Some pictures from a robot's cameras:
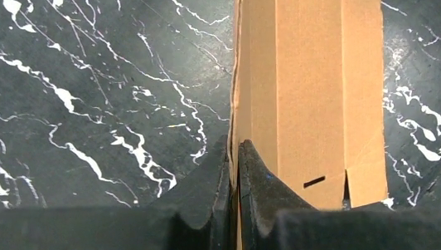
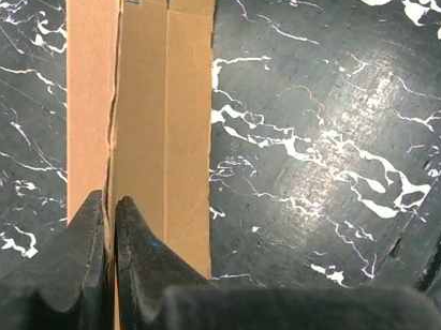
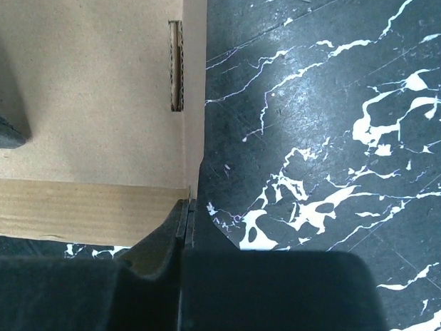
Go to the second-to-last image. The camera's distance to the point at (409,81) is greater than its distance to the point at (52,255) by 31.0cm.
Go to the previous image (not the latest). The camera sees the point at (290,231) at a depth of 40.0cm.
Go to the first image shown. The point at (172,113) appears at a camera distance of 36.6cm.
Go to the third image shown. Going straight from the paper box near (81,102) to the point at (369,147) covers 13.6cm.
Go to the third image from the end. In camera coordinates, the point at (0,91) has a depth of 37.8cm.
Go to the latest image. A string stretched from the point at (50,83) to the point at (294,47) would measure 10.8cm.
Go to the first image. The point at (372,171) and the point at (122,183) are 24.8cm apart.
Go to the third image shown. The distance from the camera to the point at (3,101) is 11.3cm.
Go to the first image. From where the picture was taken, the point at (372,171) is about 33.8cm away.
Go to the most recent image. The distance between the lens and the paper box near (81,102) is 11.2cm.
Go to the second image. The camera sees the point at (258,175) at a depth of 39.8cm.
